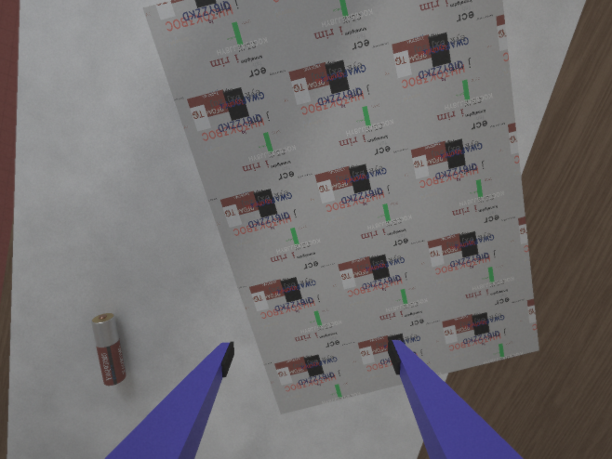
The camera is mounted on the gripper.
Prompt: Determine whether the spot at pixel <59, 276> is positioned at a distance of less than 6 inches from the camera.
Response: no

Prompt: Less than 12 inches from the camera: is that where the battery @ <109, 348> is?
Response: yes

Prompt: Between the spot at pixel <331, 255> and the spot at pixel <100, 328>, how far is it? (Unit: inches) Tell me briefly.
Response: Somewhere around 6.5 inches.

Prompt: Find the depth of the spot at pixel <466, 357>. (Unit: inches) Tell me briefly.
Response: 10.2 inches from the camera.

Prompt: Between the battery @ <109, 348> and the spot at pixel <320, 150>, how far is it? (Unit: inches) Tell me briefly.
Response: The distance is about 7.9 inches.

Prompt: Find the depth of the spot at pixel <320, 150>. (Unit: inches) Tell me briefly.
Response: 8.5 inches or so.

